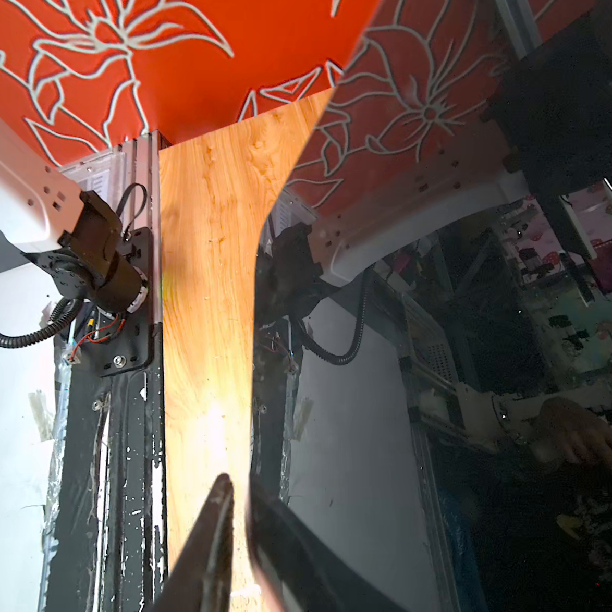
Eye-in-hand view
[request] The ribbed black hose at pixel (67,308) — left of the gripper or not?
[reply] Yes.
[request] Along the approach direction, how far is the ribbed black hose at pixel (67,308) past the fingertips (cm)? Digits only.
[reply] 26.9
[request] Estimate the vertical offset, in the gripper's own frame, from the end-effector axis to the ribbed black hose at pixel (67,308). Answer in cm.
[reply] 10.0 down
